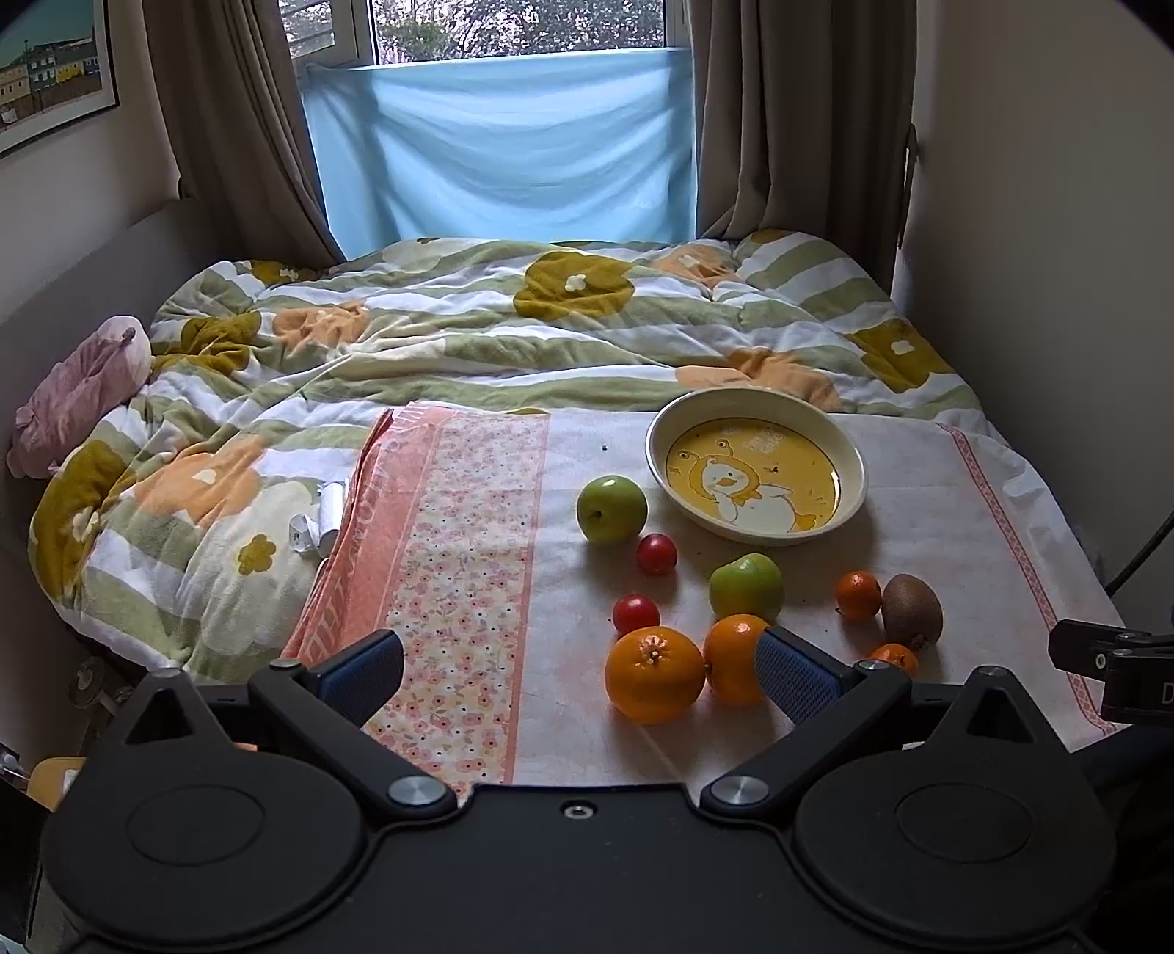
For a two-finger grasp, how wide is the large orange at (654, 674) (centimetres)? It measures about 6 cm.
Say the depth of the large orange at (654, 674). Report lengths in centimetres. It's roughly 30 cm from the lens.
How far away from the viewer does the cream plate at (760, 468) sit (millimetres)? Roughly 478 mm.
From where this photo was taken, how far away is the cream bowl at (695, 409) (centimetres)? Depth: 52 cm.
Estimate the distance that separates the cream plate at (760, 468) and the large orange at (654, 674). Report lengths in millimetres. Around 249 mm.
